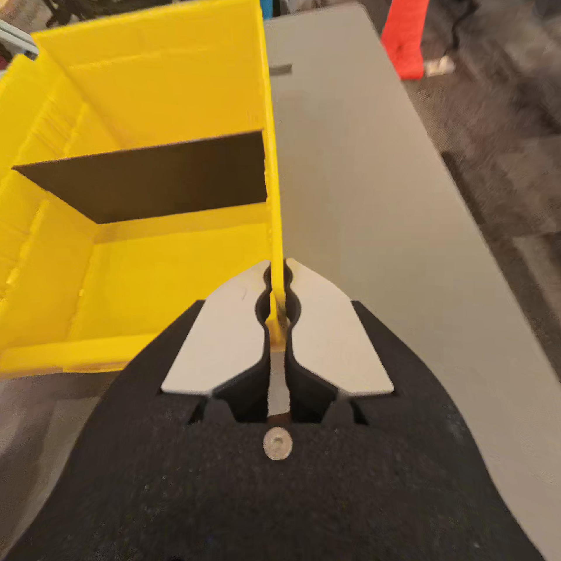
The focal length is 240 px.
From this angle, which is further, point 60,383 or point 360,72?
point 360,72

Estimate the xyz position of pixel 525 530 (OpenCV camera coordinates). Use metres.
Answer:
(0.133, 0.135, 0.128)

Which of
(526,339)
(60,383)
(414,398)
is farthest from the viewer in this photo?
(60,383)

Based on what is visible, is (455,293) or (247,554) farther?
(455,293)

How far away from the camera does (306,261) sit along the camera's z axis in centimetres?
21.1

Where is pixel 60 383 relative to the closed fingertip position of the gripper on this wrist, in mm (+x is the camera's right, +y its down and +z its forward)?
(-178, 94, 48)

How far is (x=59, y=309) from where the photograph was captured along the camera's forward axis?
0.650 ft

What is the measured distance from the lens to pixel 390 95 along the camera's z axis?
0.290 metres

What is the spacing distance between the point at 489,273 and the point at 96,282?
340mm

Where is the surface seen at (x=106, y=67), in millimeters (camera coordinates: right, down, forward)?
(-171, -209, 231)

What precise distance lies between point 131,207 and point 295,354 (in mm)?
234

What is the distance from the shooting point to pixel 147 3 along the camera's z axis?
45.77 inches

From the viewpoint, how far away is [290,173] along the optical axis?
25.6 cm

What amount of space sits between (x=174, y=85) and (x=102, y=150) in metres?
0.108

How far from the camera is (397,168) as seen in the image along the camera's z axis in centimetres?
24.2

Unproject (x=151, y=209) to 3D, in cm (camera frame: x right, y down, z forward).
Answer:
(-12.7, -7.0, 23.1)

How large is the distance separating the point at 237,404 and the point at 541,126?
176.9cm

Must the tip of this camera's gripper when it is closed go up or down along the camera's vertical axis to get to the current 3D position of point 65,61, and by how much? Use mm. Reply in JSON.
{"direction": "up", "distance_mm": 200}

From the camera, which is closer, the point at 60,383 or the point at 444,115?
the point at 60,383

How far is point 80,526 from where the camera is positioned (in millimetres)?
39

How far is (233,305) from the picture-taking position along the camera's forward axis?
3.61 inches

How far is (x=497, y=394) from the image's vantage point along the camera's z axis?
6.07 inches

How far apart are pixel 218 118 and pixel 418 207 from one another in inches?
9.51

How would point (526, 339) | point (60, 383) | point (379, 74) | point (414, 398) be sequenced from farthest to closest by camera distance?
point (379, 74)
point (60, 383)
point (526, 339)
point (414, 398)

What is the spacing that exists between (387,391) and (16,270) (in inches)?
9.95

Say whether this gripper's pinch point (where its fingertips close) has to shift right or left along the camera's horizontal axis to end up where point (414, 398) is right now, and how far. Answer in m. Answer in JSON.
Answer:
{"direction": "right", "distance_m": 0.036}

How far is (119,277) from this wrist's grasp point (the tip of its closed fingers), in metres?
0.169
